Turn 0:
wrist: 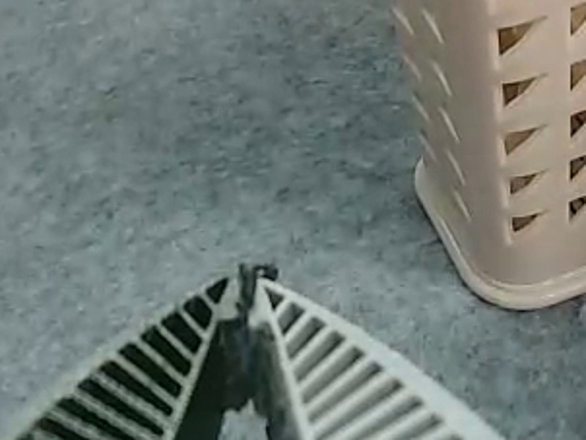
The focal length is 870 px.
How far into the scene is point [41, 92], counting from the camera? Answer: 0.383 m.
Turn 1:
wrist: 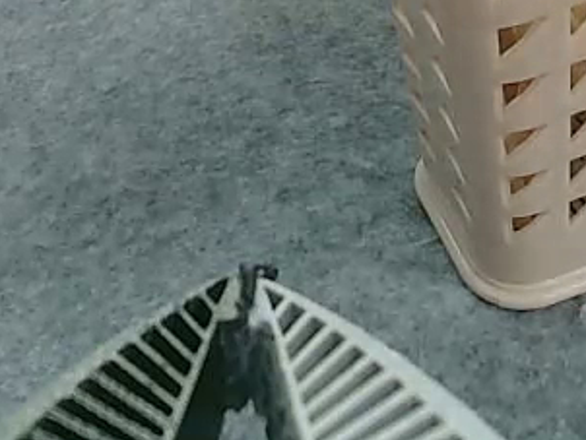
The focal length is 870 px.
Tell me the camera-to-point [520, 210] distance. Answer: 0.227 m.
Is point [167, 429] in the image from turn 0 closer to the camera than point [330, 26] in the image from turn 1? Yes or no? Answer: Yes.
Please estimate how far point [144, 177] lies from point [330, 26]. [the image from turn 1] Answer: 0.105 m.
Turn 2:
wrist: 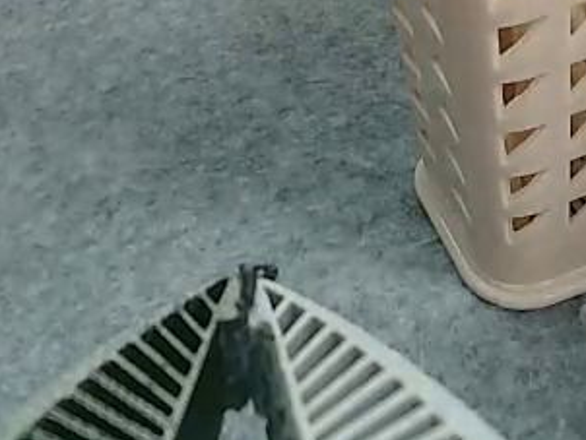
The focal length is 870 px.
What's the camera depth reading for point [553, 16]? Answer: 0.182 m.
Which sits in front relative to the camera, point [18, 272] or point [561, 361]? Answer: Point [561, 361].
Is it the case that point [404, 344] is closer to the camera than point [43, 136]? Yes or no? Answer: Yes.
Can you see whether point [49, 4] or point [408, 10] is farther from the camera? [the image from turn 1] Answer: Point [49, 4].
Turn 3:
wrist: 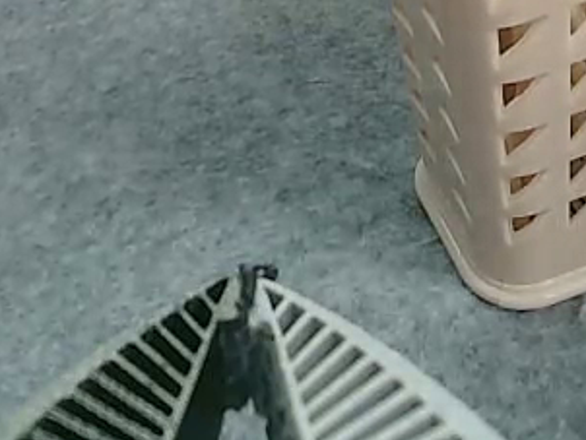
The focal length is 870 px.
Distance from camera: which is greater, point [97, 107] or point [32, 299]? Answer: Point [97, 107].
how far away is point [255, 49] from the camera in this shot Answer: 0.369 m.
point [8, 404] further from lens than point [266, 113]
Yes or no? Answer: No.
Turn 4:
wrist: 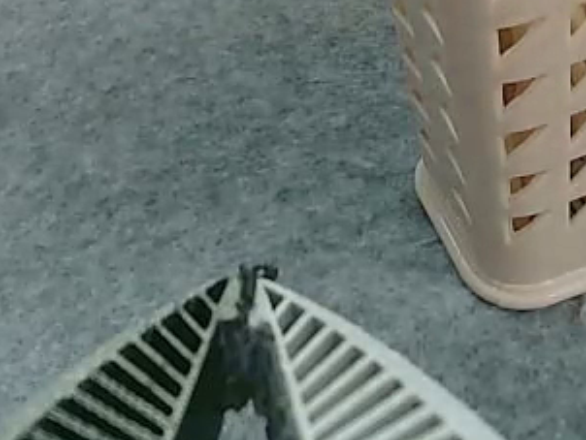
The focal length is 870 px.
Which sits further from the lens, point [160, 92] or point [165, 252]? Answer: Point [160, 92].
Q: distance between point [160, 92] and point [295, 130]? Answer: 0.070 m.
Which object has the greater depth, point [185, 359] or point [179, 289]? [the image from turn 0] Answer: Point [179, 289].
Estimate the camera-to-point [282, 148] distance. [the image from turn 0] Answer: 0.323 m.
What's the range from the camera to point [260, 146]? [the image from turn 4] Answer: 0.327 m.
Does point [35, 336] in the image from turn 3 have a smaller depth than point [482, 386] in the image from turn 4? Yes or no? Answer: No.
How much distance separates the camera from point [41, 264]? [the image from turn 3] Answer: 0.311 m.
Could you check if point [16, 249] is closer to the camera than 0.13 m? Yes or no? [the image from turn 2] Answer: No.
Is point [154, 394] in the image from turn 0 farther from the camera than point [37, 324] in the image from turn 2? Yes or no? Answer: No.
